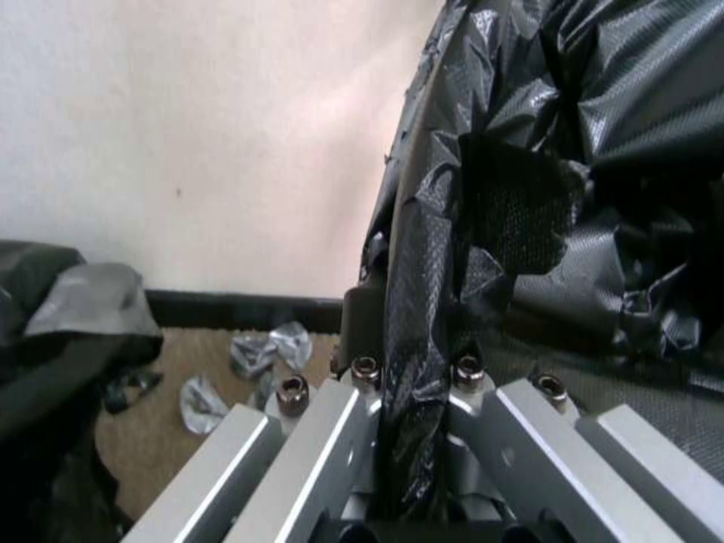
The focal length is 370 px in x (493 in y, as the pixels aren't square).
- Identify the one closer to the camera: the surface at (179,355) or the surface at (177,28). Reply in plain English.
- Should be the surface at (177,28).
- Find the depth of the surface at (187,171). Reply in plain English.
- Roughly 36.5 centimetres.
- Taking depth into account, what's the distance between the surface at (178,113) and the surface at (179,355)? Reply in plain English.
- They're about 23.5 centimetres apart.
- Depth estimate for the surface at (178,113), please. Reply in plain English.
- The camera is 33.1 centimetres from the surface at (178,113).
- Give the depth of the surface at (63,365) relative to the camera. Reply in plain English.
- Looks like 28.4 centimetres.
- does the surface at (99,516) sit further than 20 centimetres away from the lens
True or false?
- True
- The surface at (177,28) to the surface at (187,171), how far? Reply in plain English.
- My estimate is 10.5 centimetres.
